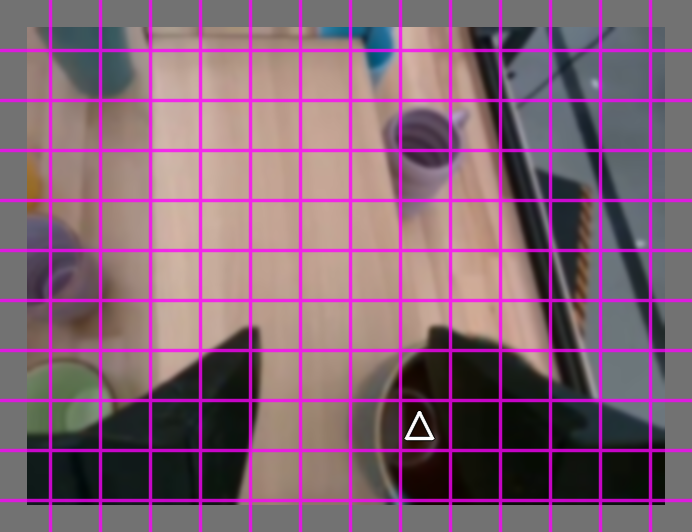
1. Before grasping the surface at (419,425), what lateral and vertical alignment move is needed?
right: 69 mm; down: 156 mm
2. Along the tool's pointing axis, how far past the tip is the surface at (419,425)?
155 mm
